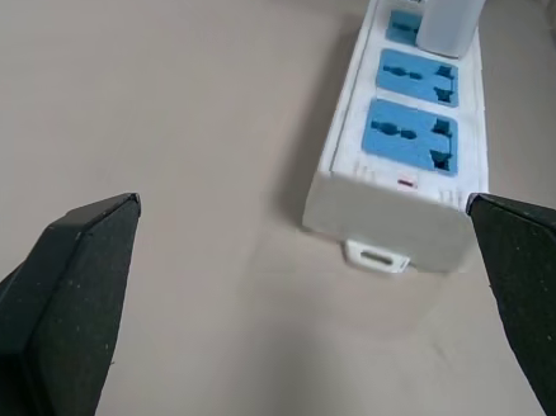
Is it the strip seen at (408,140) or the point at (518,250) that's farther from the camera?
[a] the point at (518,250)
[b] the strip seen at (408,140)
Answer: b
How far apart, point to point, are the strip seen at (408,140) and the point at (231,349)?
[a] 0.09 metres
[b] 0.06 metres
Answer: a
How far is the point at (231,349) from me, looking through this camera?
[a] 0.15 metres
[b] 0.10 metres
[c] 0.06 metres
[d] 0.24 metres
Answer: a
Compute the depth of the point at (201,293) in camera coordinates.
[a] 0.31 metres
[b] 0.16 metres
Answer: b
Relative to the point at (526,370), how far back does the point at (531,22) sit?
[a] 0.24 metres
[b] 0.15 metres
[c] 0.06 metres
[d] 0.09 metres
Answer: a
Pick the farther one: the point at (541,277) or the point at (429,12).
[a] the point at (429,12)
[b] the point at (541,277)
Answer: a
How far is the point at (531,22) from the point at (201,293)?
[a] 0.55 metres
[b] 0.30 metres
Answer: b
